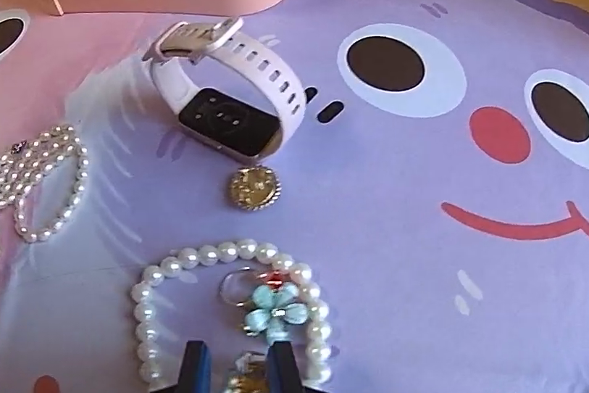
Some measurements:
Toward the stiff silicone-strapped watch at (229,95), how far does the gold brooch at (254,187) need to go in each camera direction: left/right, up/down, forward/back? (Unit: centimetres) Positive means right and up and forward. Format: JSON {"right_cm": -1.1, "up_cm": 4.8, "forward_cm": 2.8}
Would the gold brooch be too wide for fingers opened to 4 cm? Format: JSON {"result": false}
